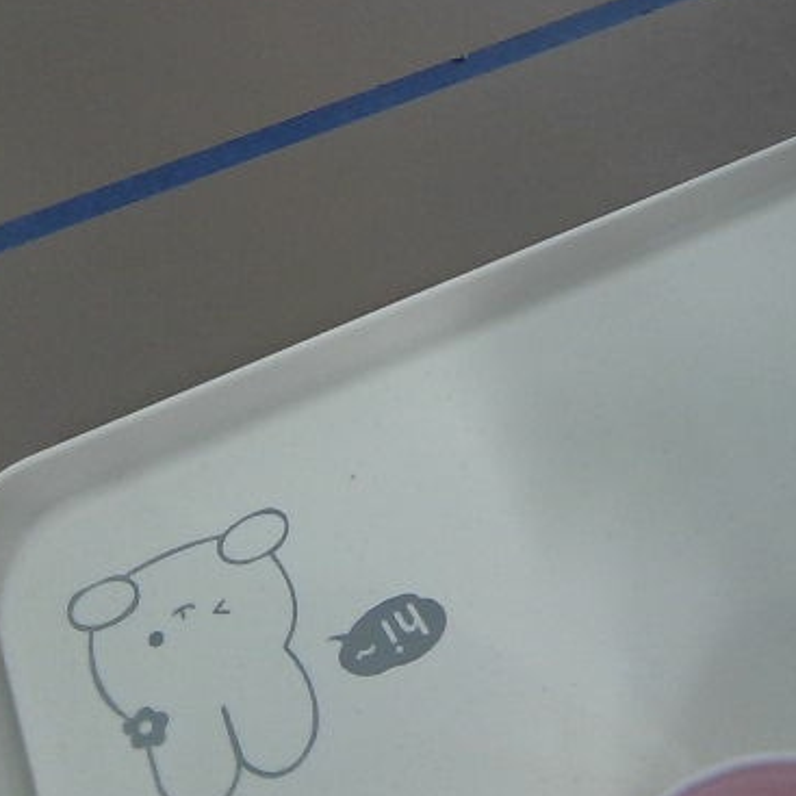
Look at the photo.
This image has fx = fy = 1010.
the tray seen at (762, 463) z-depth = 27.1 cm
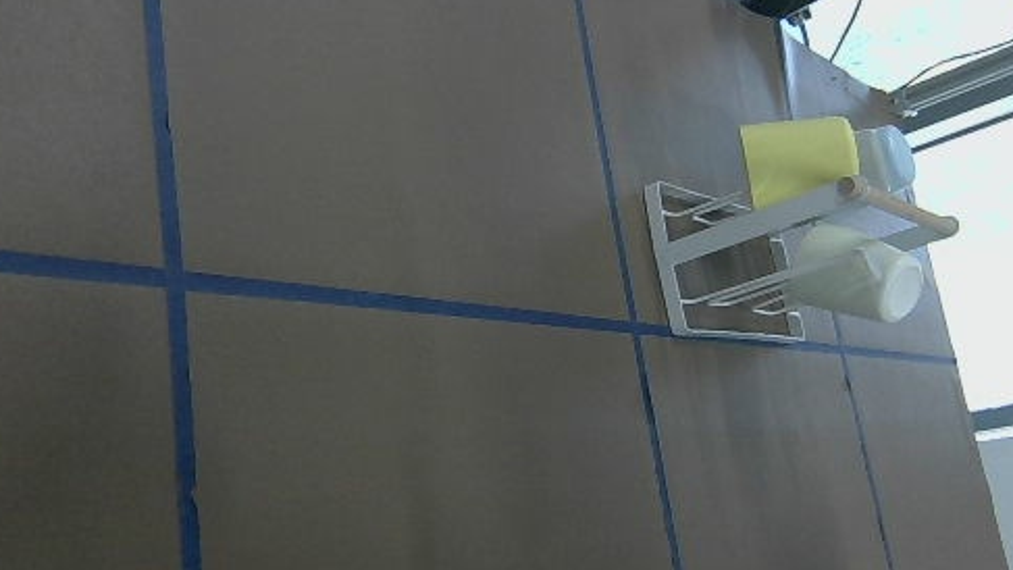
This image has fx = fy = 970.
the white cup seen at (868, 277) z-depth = 75.6 cm
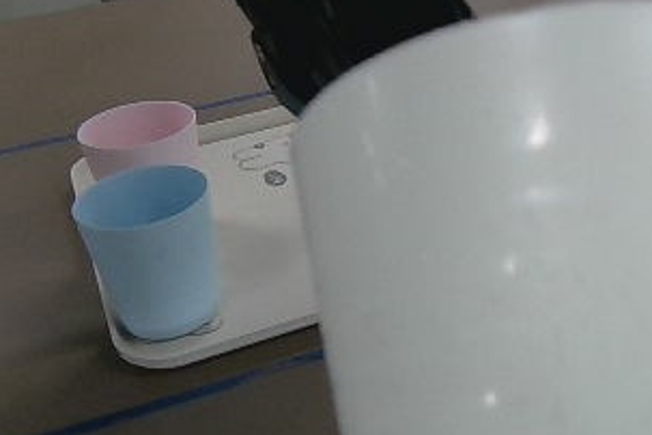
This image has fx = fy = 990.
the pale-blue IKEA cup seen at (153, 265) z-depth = 56.2 cm
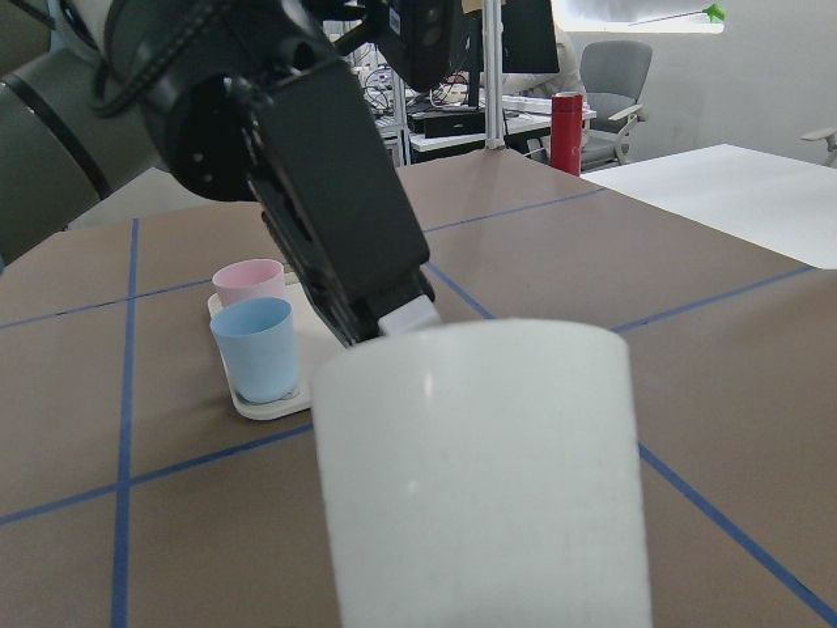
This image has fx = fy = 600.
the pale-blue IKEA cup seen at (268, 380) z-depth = 58.1 cm
